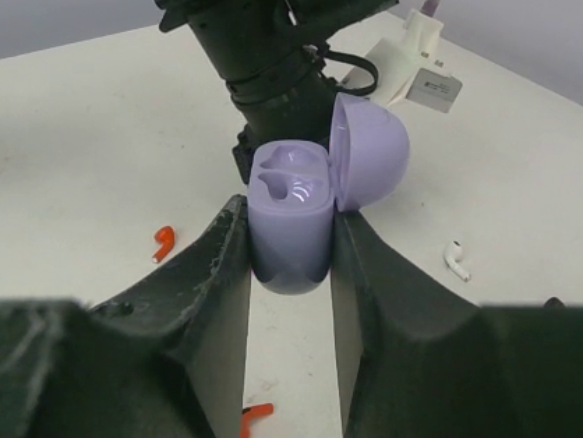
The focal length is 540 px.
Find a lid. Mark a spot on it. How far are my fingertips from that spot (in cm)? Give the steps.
Where the fingertips would meet: at (292, 209), depth ~ 14.9 cm
Lid: at (368, 137), depth ~ 12.0 cm
Forward = object depth - fingertip depth = 12.0 - 14.9 = -2.9 cm
Right of the fingertips ~ 1.7 cm
Down from the fingertips ~ -1.9 cm
Distance = sqrt(forward**2 + right**2 + down**2) = sqrt((-2.9)**2 + 1.7**2 + (-1.9)**2) = 3.9 cm
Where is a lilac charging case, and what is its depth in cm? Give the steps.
Location: (300, 183)
Edge pixels: (253, 261), (377, 105)
Apparent size = sqrt((377 - 253)**2 + (261 - 105)**2) = 199 px
Actual size ~ 4.6 cm
Depth = focal length * actual size / apparent size = 540 * 4.6 / 199 = 12.5 cm
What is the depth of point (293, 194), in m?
0.124
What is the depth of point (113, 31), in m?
0.828
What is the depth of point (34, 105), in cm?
58.5
